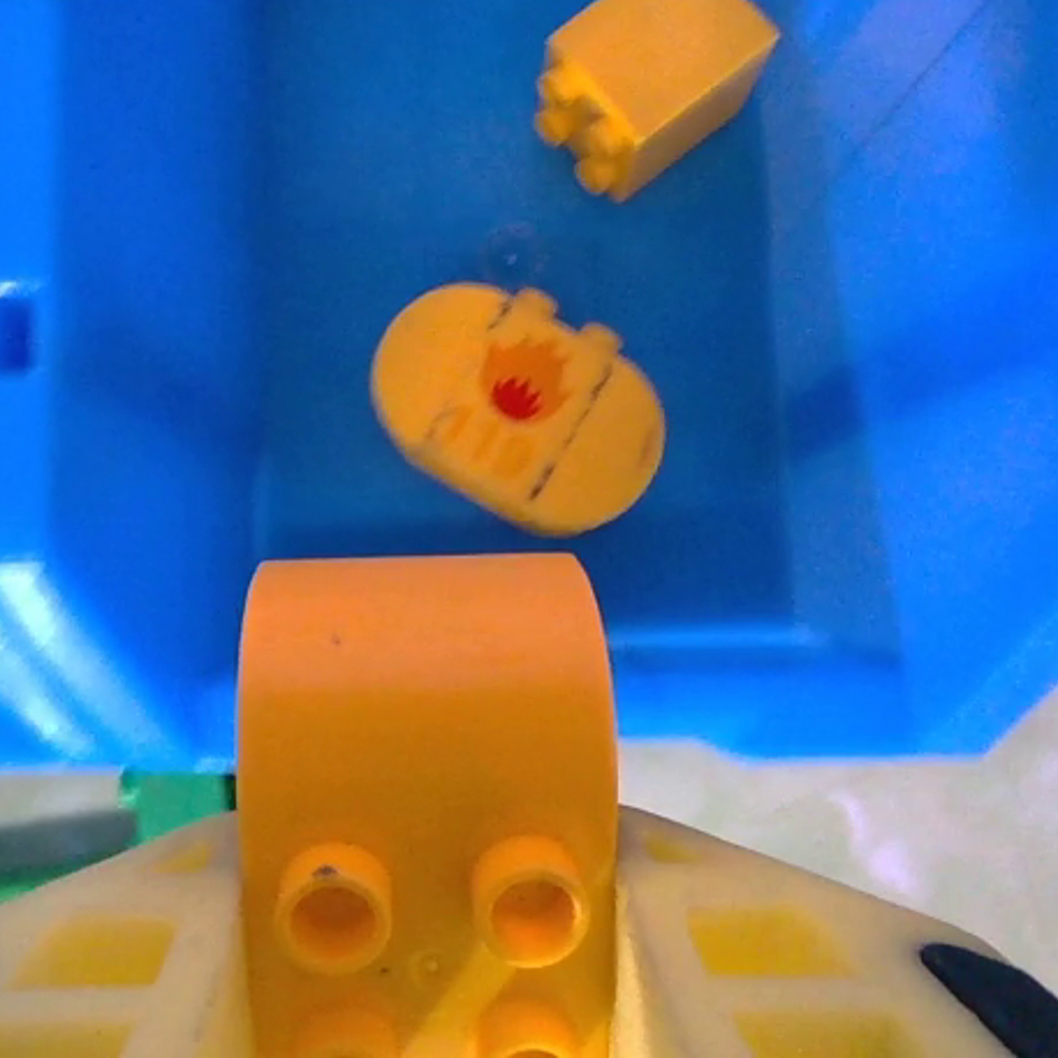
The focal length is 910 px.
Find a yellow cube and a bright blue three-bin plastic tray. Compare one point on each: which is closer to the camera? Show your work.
Yellow cube: at (649, 72), depth ~ 19.4 cm
Bright blue three-bin plastic tray: at (181, 167), depth ~ 16.8 cm
Compare the depths: 16.8 < 19.4
Answer: bright blue three-bin plastic tray
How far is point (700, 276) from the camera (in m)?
0.221
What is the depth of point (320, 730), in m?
0.074
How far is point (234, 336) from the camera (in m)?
0.198
